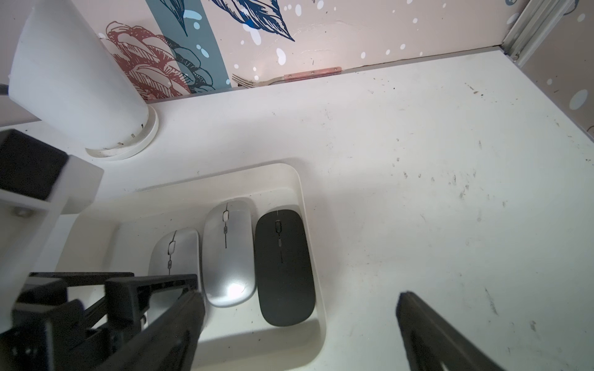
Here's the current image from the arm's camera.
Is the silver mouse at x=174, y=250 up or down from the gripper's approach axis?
Move the gripper down.

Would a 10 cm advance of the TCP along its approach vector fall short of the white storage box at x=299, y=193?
yes

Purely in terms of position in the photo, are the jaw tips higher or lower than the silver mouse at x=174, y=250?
In the photo, the jaw tips appear lower than the silver mouse at x=174, y=250.

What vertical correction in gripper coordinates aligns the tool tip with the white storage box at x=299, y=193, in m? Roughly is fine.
It's 0.04 m down.

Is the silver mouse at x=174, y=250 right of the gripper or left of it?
Left, judging by the image.

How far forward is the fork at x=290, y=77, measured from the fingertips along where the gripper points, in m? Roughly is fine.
Close to 0.41 m.

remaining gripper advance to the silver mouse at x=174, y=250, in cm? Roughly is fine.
Approximately 11 cm.

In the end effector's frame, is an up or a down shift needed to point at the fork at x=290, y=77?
Shift up.

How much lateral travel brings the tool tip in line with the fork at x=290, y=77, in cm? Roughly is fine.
For the fork at x=290, y=77: 2 cm left.

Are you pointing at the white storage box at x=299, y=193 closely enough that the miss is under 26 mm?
no

